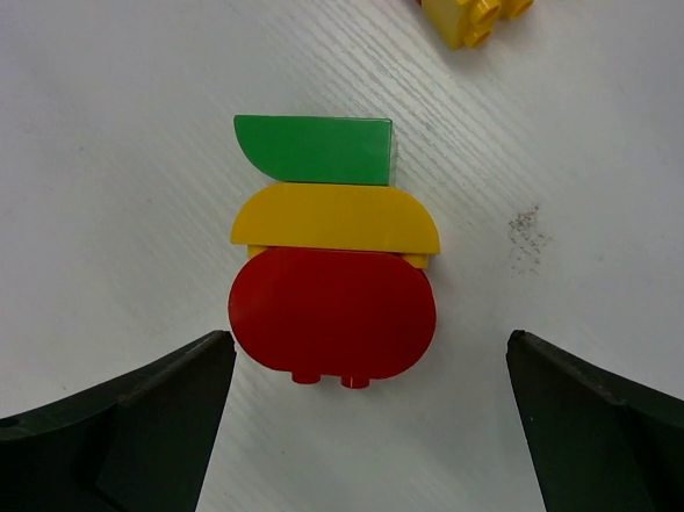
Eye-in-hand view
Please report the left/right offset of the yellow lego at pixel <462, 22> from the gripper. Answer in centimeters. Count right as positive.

+2.8

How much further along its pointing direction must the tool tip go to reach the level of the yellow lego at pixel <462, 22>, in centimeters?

6.5

